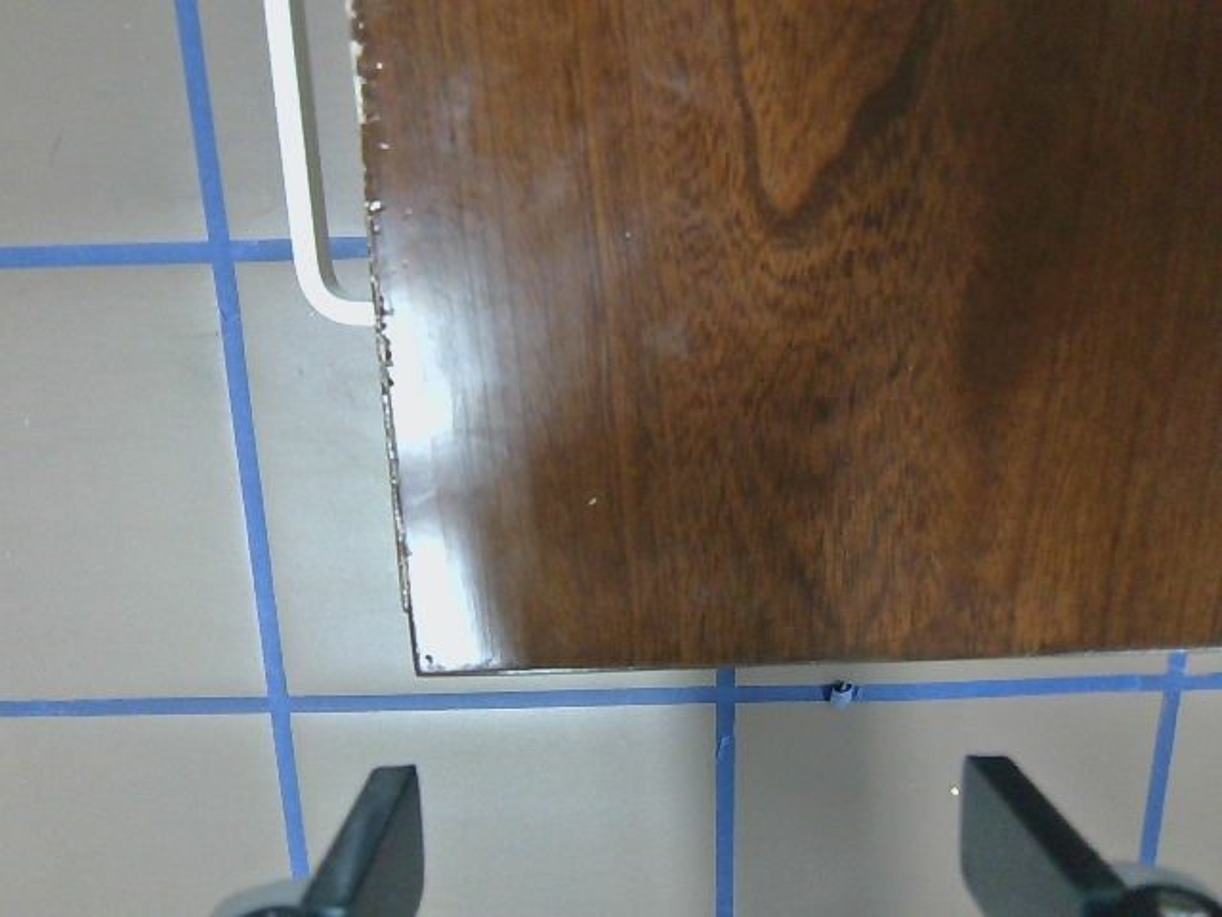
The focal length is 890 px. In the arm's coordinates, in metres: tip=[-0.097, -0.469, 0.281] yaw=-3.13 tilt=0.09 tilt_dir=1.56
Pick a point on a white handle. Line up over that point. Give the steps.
White handle: at (287, 37)
Spot straight below the gripper: (664, 616)
Gap right in the picture ≈ -0.115 m
Gap up in the picture ≈ 0.167 m
Picture right, in the arm's axes = (cos(yaw), sin(yaw)) = (cos(-3.13), sin(-3.13)) = (-1.000, -0.012)
Picture up, in the arm's axes = (-sin(yaw), cos(yaw)) = (0.012, -1.000)
Move = gap right × picture right + gap up × picture up = -0.115 × (-1.000, -0.012) + 0.167 × (0.012, -1.000) = (0.117, -0.166) m
Target = tip + move = (-0.097, -0.469) + (0.117, -0.166) = (0.020, -0.635) m
Length of the move = √(0.117² + (-0.166)²) = 0.203 m
Lined up to begin with (within 0.02 m)? 0.203 ≥ 0.02, so no
